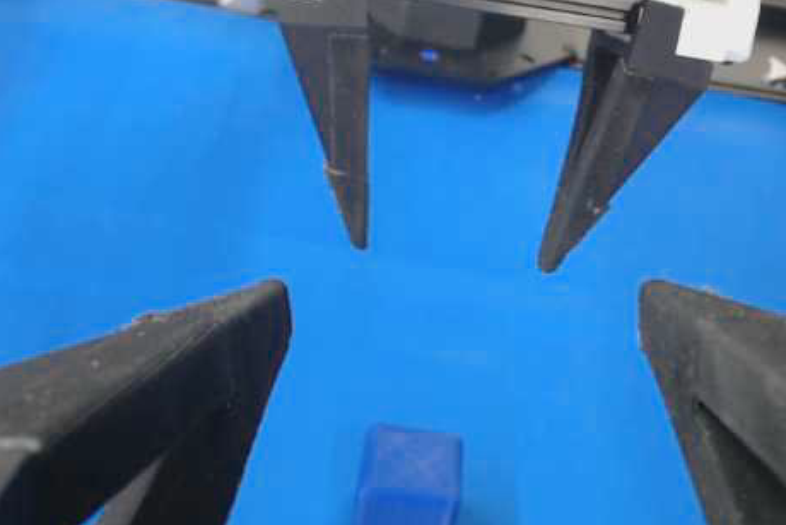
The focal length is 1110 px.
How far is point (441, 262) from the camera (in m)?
0.624
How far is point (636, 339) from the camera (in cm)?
59.3
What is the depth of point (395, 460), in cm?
43.4
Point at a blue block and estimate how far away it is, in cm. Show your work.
Pixel: (409, 479)
Endpoints: (357, 487), (459, 502)
Span in the image = sqrt((459 - 357)^2 + (502 - 487)^2) = 103 px
Physical span: about 4.0 cm
Depth = focal length * physical span / span in the image = 1110 * 4.0 / 103 = 43.1 cm
